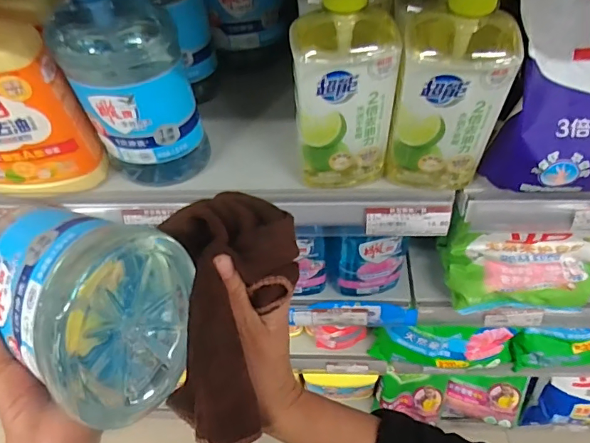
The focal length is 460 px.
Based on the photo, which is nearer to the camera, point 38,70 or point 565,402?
point 38,70

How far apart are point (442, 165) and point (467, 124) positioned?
5.5 centimetres

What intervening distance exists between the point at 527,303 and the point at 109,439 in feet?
3.575

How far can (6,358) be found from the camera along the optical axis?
0.305 metres

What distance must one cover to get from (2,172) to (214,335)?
359 mm

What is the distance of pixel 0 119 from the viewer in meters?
0.433

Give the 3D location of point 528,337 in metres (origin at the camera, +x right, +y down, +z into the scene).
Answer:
(0.472, 0.236, 0.923)

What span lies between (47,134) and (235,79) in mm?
253

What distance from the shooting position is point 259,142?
566mm

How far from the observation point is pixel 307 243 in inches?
24.92

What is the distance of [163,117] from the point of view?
45.7 cm

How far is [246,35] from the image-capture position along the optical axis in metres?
0.594

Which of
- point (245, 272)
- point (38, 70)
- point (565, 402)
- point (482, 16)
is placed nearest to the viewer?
point (245, 272)

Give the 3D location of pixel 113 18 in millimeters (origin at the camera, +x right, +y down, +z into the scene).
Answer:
(-164, -182, 412)

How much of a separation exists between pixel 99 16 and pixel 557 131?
0.431m

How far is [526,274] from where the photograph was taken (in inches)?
25.91

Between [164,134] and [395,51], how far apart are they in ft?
0.789

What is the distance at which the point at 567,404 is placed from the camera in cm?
112.9

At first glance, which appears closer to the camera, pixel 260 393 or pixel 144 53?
pixel 260 393

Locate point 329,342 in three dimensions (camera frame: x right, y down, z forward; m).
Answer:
(0.074, 0.257, 0.962)

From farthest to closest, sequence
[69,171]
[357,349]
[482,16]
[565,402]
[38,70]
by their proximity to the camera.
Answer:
[565,402] > [357,349] > [69,171] > [38,70] > [482,16]

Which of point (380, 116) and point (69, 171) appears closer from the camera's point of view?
point (380, 116)

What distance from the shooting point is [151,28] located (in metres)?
0.416
